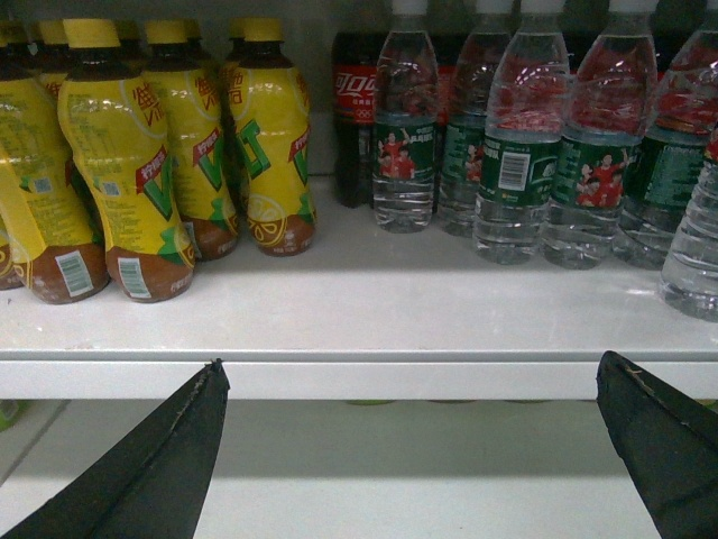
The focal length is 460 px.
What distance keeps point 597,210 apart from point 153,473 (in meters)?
0.40

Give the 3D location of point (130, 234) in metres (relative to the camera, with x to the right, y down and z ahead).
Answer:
(-0.179, -0.035, 0.337)

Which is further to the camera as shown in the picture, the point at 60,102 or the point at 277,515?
the point at 277,515

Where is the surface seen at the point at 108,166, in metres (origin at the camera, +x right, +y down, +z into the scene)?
(-0.179, -0.078, 0.308)

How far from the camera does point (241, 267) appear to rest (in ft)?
1.39

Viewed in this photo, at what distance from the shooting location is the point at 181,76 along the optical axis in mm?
354

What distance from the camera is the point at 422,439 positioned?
22.11 inches

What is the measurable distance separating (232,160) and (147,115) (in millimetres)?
115

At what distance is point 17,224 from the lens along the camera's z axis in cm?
33.2

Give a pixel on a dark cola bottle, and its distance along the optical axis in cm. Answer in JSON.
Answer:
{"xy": [355, 124], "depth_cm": 48.4}

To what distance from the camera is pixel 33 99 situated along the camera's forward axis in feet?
1.00

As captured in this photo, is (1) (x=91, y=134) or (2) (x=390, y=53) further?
(2) (x=390, y=53)

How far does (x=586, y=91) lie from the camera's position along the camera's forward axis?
35.0cm

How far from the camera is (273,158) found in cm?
38.6

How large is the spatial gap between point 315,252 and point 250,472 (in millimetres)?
277

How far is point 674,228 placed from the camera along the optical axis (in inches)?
15.30

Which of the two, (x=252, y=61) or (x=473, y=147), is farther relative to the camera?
(x=473, y=147)

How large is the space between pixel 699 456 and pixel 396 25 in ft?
1.36
